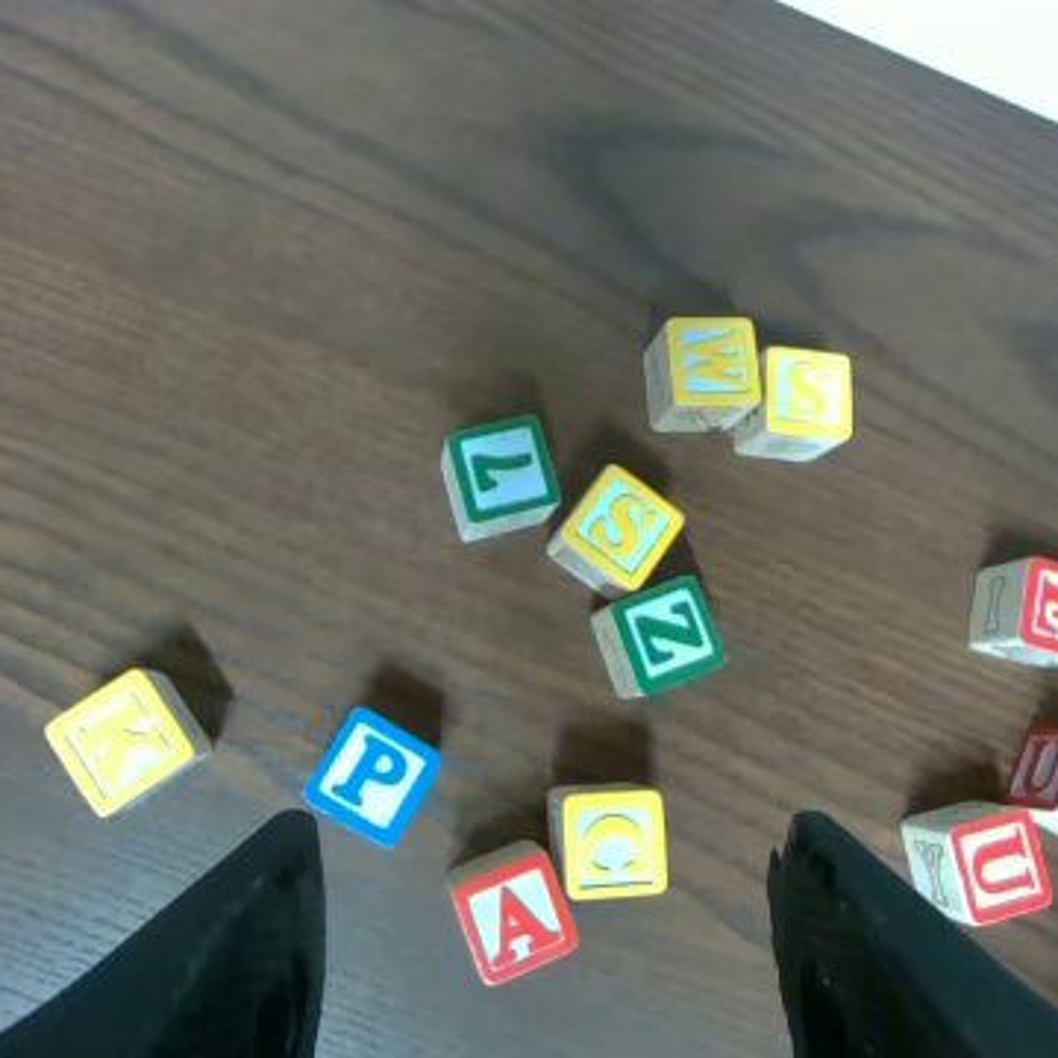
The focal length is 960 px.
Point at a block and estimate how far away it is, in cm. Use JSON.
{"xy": [127, 736], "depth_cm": 26.3}
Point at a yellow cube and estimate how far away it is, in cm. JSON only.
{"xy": [624, 527], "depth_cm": 29.8}
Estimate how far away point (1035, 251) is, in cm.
37.9
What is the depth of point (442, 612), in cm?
31.4
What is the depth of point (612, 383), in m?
0.339
